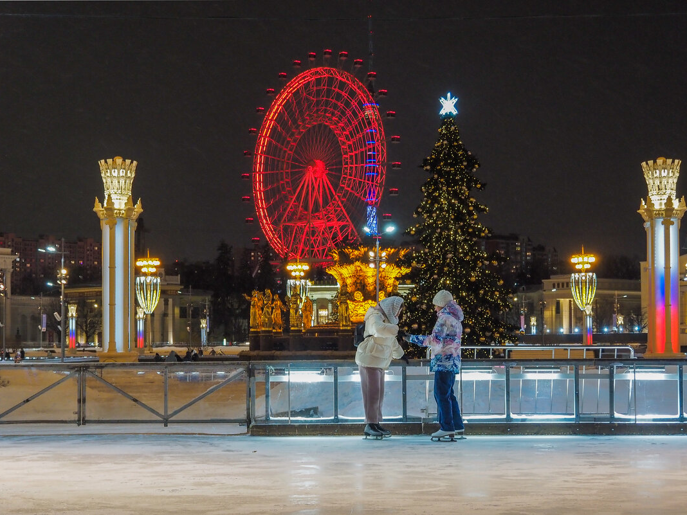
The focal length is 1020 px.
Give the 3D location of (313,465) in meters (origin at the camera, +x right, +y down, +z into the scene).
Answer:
(-0.32, 2.23, 10.94)

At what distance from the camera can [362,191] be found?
58722mm

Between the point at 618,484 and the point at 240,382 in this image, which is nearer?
the point at 618,484

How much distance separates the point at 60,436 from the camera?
14175 mm

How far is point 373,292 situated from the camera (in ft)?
228

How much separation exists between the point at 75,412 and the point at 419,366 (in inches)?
215

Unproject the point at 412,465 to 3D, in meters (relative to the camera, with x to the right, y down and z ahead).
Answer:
(0.73, 2.22, 10.89)

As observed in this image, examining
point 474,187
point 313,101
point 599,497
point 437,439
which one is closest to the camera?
point 599,497

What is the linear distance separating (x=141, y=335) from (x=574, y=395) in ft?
215

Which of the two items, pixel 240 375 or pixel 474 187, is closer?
pixel 240 375

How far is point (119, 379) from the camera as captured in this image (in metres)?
15.5

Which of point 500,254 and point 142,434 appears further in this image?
point 500,254

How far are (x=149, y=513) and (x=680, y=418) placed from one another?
8.75m

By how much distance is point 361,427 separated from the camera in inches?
552

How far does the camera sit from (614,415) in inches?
560

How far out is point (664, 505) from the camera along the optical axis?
8.33 metres

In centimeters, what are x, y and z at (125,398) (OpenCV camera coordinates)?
(-336, 218, 1568)

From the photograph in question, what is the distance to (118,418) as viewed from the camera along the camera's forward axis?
16.0m

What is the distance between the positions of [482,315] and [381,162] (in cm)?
1957

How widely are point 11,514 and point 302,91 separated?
177 feet

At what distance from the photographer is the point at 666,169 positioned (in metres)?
46.5

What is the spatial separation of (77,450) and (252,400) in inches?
113

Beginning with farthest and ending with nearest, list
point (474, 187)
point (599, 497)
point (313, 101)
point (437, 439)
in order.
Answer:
1. point (313, 101)
2. point (474, 187)
3. point (437, 439)
4. point (599, 497)
